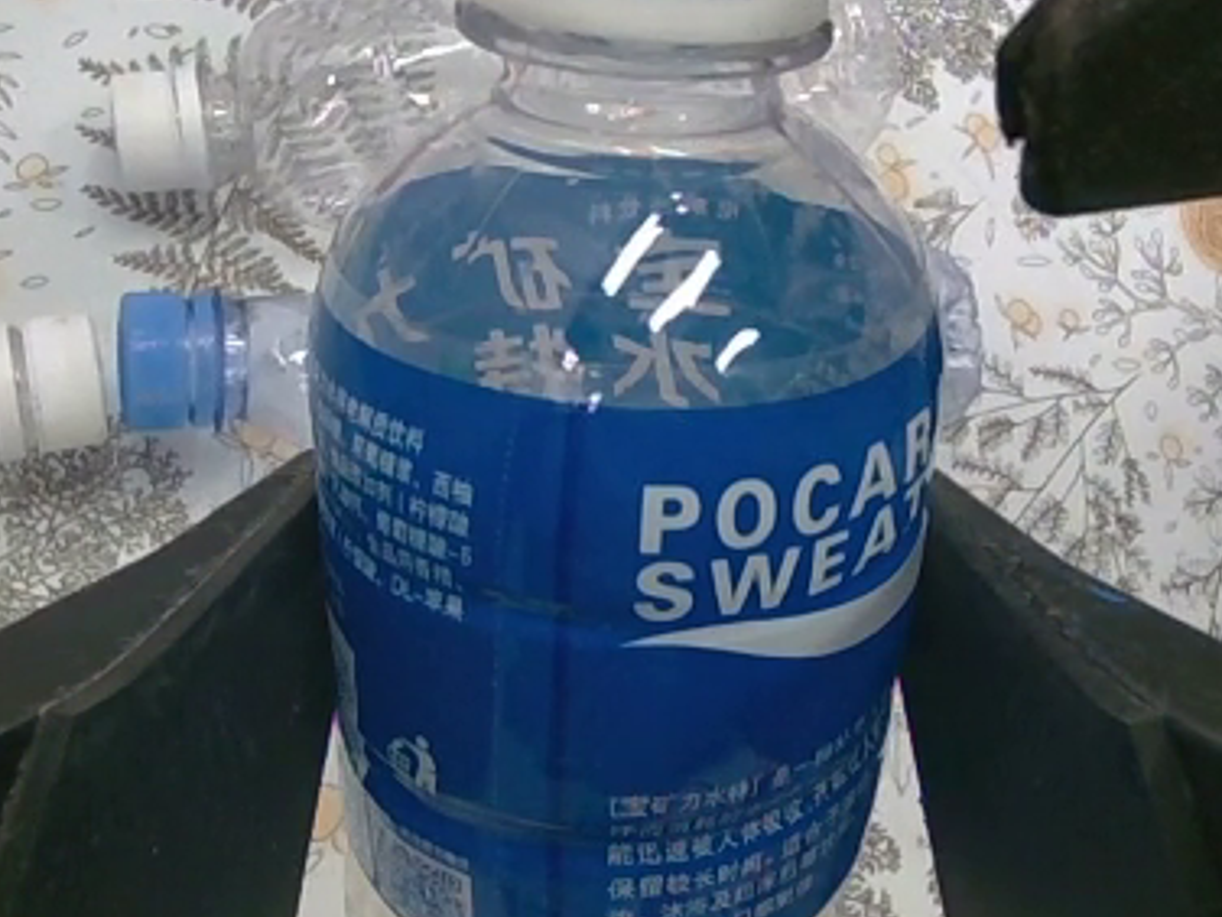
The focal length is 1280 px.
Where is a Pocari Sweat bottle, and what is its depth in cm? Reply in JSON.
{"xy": [625, 330], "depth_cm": 9.9}
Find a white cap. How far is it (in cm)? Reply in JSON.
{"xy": [47, 395], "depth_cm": 27.0}
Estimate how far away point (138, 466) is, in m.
0.313
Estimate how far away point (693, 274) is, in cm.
10.1
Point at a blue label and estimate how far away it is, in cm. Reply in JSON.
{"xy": [625, 622], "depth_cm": 10.2}
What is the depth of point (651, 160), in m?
0.105
